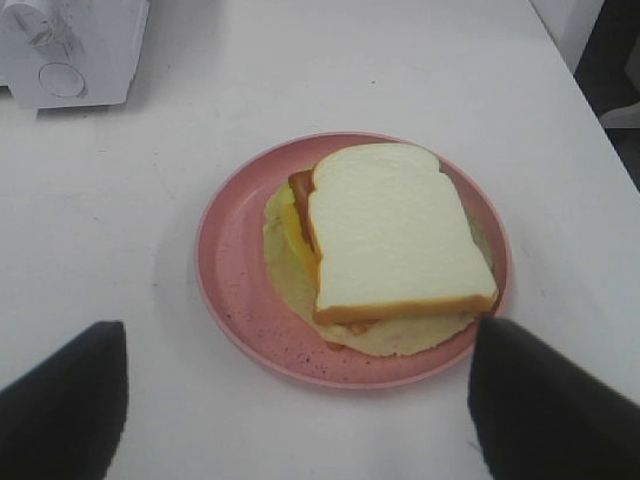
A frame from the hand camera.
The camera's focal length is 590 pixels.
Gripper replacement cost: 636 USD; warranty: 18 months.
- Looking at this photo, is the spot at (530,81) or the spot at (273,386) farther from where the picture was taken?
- the spot at (530,81)
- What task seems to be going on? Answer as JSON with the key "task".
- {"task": "assembling a sandwich on a plate"}
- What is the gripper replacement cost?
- 636 USD
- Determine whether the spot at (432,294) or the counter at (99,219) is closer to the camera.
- the spot at (432,294)
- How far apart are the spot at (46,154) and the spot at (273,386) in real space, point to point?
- around 0.289m
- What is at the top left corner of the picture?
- It is part of a light grey or white device with a round feature on its front.
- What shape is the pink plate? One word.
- Round
